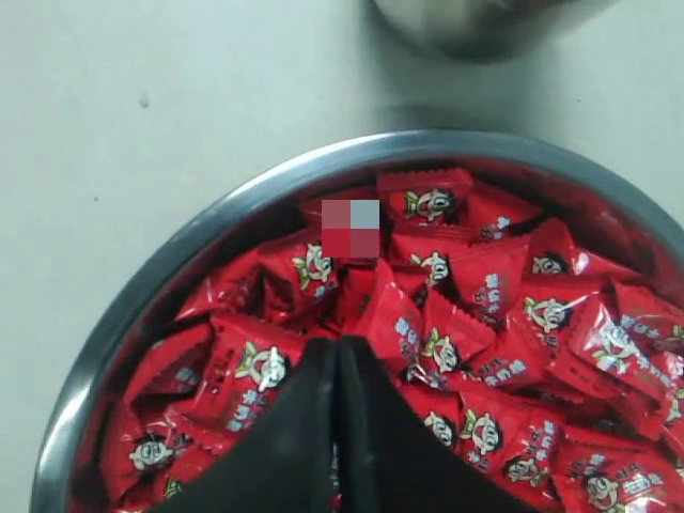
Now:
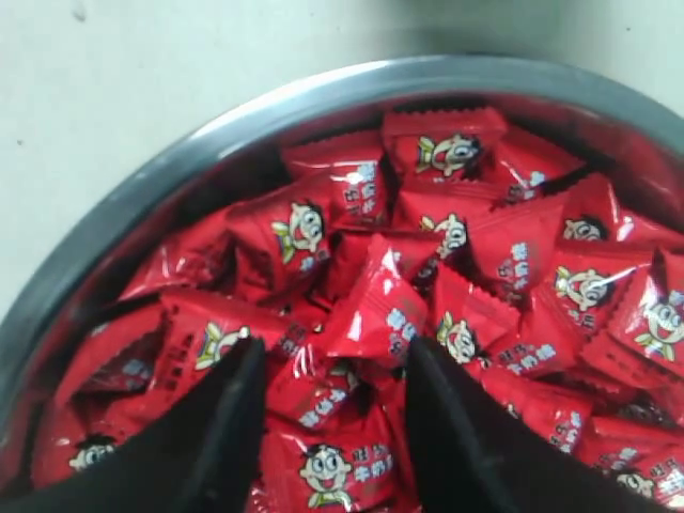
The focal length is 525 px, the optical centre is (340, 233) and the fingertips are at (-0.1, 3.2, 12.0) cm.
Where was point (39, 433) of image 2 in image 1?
[107, 429]
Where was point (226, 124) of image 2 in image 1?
[257, 184]
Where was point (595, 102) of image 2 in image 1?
[545, 163]
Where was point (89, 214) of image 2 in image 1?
[156, 252]
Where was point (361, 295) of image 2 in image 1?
[374, 308]
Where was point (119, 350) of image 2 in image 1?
[175, 358]
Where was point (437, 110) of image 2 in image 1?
[418, 171]
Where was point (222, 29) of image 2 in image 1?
[252, 109]
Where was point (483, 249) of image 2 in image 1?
[462, 279]
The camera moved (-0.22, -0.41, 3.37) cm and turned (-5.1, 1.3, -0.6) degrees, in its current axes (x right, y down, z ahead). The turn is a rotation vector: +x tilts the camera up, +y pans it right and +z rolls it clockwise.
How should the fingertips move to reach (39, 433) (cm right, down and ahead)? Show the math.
Match in image 1: (107, 429)
Lens distortion: small
With the camera's turn undone = (107, 429) rotated by (5.1, -1.3, 0.6) degrees = (98, 377)
Disparity in x = 98 − 39 = 59 px
Pixels from centre = 98 − 340 = -242 px
Depth = (focal length × move right − pixels from centre × move ahead) ÷ disparity = (525 × (-0.22) − (-242) × 3.37) ÷ 59 = (-115.5 − (-815.54)) ÷ 59 = 700.04 ÷ 59 = 11.9 cm
Right of the camera = (x − centre x) × depth ÷ focal length = (39 − 340) × 11.9 ÷ 525 = -6.8 cm
Down from the camera = (y − centre y) × depth ÷ focal length = (433 − 233) × 11.9 ÷ 525 = 4.5 cm
Offset = (right, down, depth) − fingertips = (-6.8, 4.5, 11.9) − (-0.1, 3.2, 12.0) = (-6.7, 1.3, -0.1) cm
Would the fingertips close on that exact spot? no
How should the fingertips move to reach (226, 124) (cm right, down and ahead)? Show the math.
Match in image 1: (257, 184)
Lens distortion: small
With the camera's turn undone = (257, 184) rotated by (5.1, -1.3, 0.6) degrees = (244, 135)
Disparity in x = 244 − 226 = 18 px
Pixels from centre = 244 − 340 = -96 px
Depth = (focal length × move right − pixels from centre × move ahead) ÷ disparity = (525 × (-0.22) − (-96) × 3.37) ÷ 18 = (-115.5 − (-323.52)) ÷ 18 = 208.02 ÷ 18 = 11.6 cm
Right of the camera = (x − centre x) × depth ÷ focal length = (226 − 340) × 11.6 ÷ 525 = -2.5 cm
Down from the camera = (y − centre y) × depth ÷ focal length = (124 − 233) × 11.6 ÷ 525 = -2.4 cm
Offset = (right, down, depth) − fingertips = (-2.5, -2.4, 11.6) − (-0.1, 3.2, 12.0) = (-2.4, -5.6, -0.4) cm
Would the fingertips close on that exact spot? no
